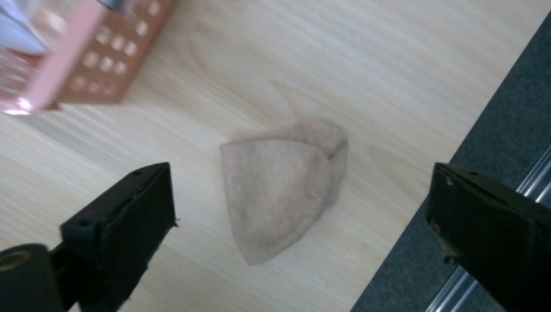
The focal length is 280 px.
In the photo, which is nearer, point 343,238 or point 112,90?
point 112,90

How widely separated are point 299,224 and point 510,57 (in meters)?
0.196

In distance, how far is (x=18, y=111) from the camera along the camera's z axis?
0.416ft

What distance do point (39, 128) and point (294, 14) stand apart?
20.8 centimetres

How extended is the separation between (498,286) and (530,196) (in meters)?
1.031

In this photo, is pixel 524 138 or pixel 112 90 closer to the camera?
pixel 112 90

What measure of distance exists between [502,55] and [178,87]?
23.6 centimetres

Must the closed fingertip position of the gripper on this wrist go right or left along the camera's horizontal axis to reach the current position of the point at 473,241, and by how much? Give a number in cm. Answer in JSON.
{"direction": "right", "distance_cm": 4.1}

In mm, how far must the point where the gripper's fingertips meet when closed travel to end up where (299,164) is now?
101

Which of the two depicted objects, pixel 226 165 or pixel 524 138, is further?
pixel 524 138

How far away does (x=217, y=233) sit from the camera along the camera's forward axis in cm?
22.0

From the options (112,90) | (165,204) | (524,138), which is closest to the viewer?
(165,204)

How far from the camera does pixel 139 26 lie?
0.176m

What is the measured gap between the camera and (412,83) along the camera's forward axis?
0.206 m

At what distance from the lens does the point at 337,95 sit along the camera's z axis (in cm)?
20.7

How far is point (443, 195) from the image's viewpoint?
8.1 cm

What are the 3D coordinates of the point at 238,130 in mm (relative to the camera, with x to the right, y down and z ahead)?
(-27, -19, 211)

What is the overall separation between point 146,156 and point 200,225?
6.7 cm

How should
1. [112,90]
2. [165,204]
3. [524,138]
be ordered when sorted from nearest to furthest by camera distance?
[165,204]
[112,90]
[524,138]

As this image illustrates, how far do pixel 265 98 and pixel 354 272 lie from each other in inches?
5.96

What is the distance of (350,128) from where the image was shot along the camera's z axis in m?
0.210

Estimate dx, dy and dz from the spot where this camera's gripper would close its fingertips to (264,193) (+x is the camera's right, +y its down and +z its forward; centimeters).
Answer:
(-1.7, 2.2, 10.3)

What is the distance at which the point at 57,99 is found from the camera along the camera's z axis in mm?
147

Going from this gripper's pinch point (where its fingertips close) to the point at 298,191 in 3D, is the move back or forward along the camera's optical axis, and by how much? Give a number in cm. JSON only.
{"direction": "forward", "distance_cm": 10.3}

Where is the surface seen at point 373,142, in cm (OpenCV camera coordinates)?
(7.4, -1.0, 21.1)

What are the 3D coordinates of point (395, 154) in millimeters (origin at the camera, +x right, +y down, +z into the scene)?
(90, -1, 211)

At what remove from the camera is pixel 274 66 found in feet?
0.674
